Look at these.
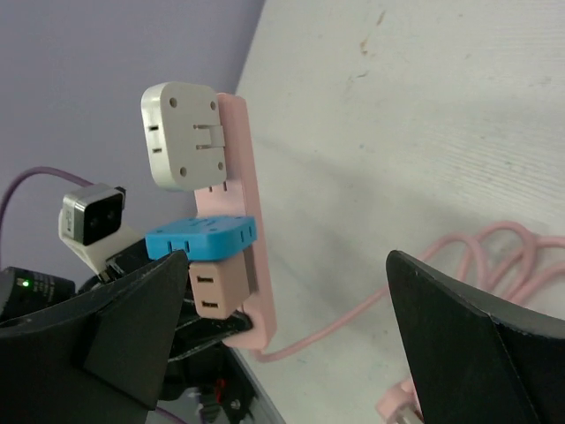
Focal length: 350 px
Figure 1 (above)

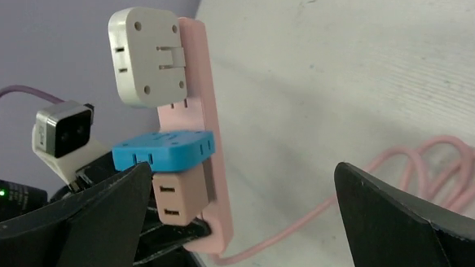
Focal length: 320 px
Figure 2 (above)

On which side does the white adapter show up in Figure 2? left
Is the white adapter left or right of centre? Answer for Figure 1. left
